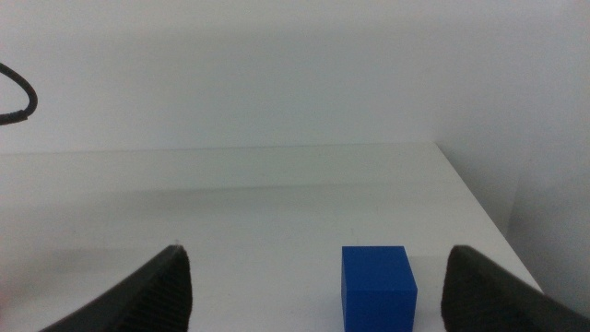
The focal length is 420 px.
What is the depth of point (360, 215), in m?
0.473
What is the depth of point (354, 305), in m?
0.300
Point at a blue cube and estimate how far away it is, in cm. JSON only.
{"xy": [378, 287], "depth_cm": 29.5}
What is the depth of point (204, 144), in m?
0.649
